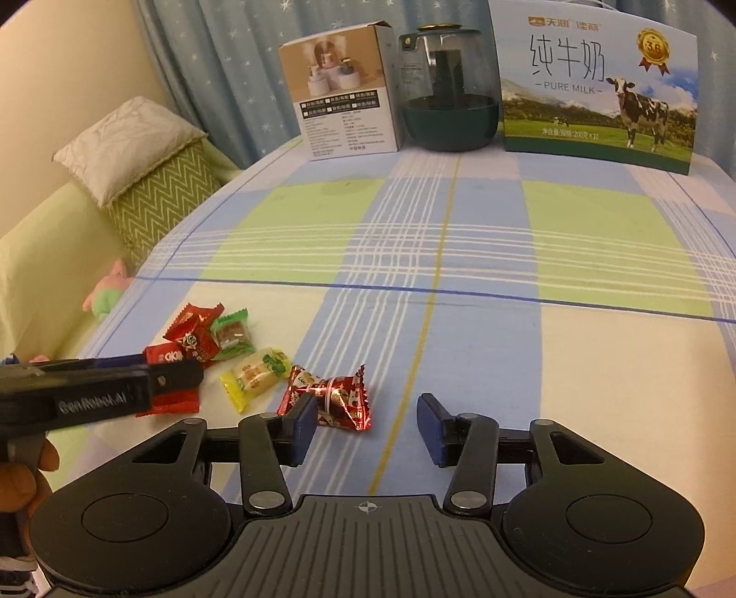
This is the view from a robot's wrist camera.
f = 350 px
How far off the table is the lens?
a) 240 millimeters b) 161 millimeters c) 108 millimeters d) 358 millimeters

b

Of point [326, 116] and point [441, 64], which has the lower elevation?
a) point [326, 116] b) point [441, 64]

a

